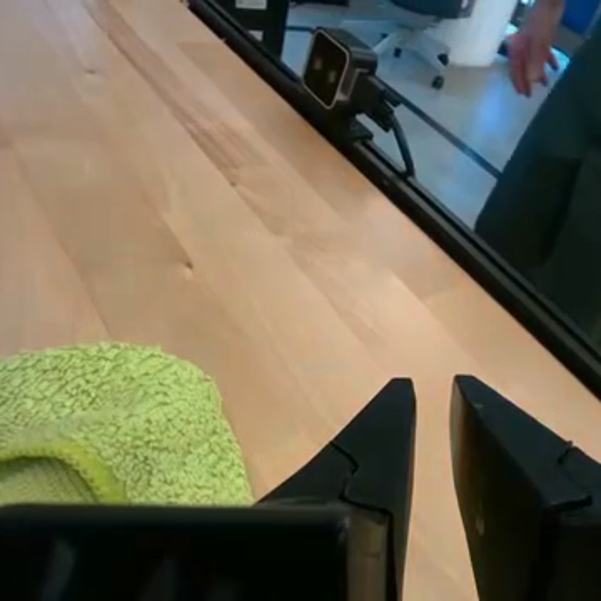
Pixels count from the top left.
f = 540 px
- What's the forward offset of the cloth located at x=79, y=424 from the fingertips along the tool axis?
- 2.9 cm.
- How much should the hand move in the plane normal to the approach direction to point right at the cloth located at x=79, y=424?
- 9.2 cm left, 2.5 cm down.
